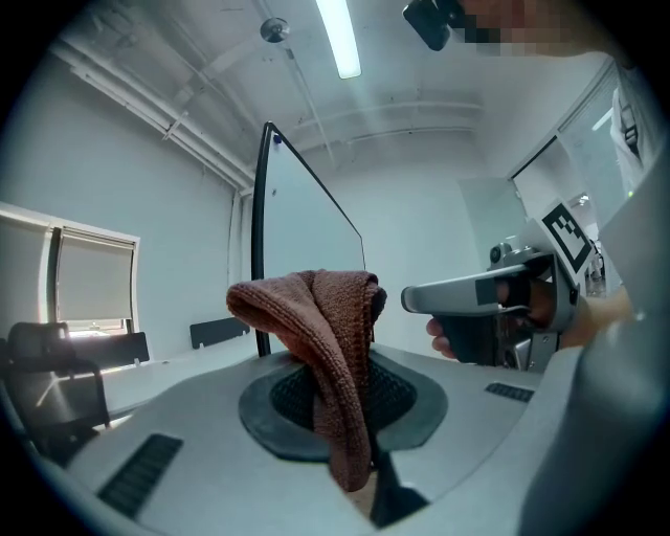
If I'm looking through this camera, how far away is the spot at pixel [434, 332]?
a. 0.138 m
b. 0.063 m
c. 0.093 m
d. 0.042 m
a
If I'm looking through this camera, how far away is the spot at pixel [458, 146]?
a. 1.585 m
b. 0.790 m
a
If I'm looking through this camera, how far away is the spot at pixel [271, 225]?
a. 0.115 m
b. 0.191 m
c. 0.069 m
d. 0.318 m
d
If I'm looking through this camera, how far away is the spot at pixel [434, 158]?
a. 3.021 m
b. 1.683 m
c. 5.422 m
b
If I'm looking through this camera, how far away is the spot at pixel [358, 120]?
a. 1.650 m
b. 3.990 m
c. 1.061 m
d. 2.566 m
a
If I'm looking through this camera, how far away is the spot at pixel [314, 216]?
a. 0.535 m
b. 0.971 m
a
